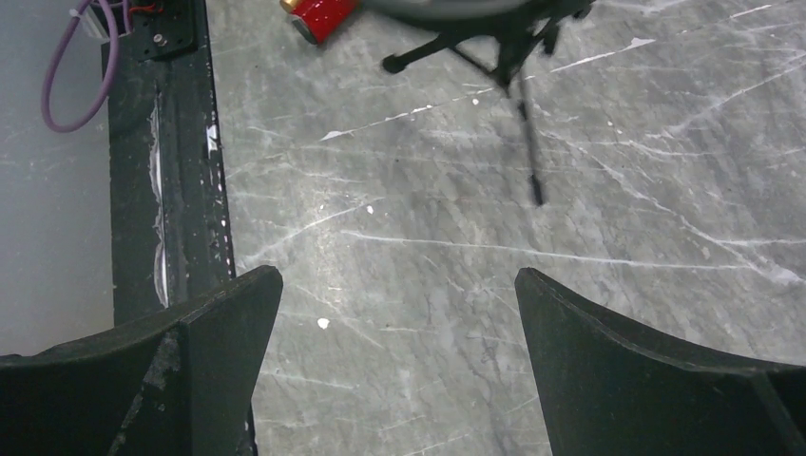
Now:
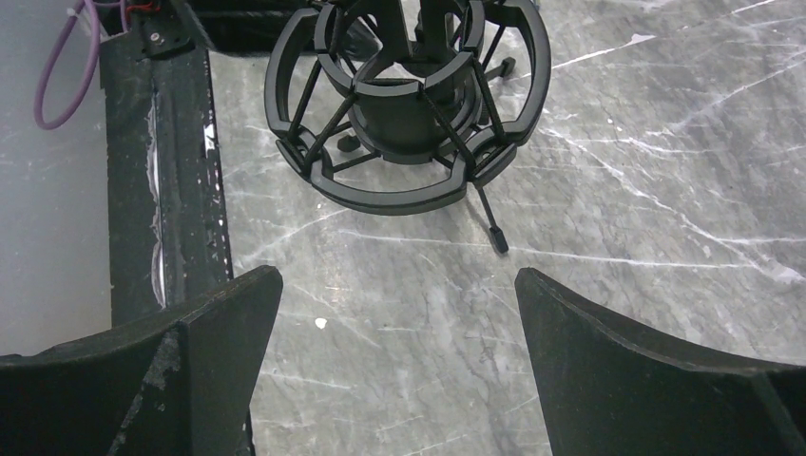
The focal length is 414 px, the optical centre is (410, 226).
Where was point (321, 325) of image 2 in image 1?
[324, 325]
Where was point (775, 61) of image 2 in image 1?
[772, 65]
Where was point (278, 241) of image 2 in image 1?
[280, 242]
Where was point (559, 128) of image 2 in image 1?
[560, 131]
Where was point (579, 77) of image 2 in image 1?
[579, 80]
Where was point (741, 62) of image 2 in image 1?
[739, 66]
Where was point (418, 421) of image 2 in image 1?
[420, 420]
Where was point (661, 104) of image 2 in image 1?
[660, 108]
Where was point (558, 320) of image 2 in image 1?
on the gripper
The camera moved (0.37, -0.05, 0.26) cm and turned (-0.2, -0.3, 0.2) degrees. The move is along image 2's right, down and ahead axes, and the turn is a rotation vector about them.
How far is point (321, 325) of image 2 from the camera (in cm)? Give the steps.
In image 1: (324, 325)
Lens distortion: small
Without the rotation = (324, 325) rotated by (0.2, 0.3, -0.2) degrees = (327, 324)
Disparity in x = 327 - 321 = 6 px, too small to triangulate
Depth by eye ~ 34.7 cm
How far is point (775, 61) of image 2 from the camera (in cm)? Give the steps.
In image 1: (772, 65)
Lens distortion: small
Without the rotation = (772, 65) rotated by (0.2, 0.3, -0.2) degrees = (776, 61)
Disparity in x = 776 - 775 = 1 px, too small to triangulate
Depth by eye ~ 35.4 cm
